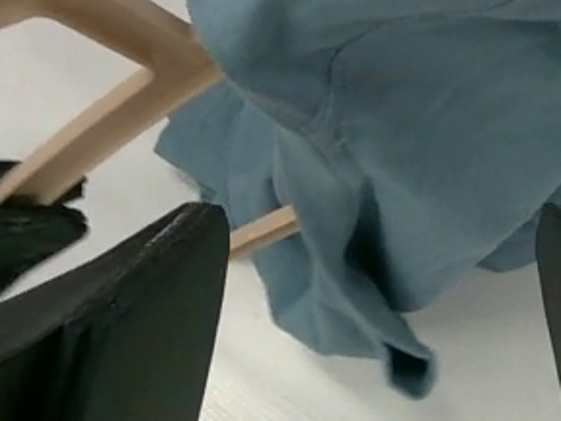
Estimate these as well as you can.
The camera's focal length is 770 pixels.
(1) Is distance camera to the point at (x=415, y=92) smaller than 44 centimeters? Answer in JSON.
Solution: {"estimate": true}
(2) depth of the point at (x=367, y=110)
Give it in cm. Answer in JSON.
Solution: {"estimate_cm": 20.4}
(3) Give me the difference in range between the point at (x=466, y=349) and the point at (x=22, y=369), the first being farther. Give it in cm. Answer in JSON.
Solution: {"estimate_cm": 39.4}
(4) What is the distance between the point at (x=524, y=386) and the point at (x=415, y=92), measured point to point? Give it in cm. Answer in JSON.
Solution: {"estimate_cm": 30.9}
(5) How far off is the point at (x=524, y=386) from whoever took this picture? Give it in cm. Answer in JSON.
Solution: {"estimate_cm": 45.8}
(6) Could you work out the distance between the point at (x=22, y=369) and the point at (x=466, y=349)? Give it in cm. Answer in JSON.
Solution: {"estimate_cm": 42.3}
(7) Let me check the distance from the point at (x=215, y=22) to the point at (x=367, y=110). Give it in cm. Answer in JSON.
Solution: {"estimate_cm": 4.9}
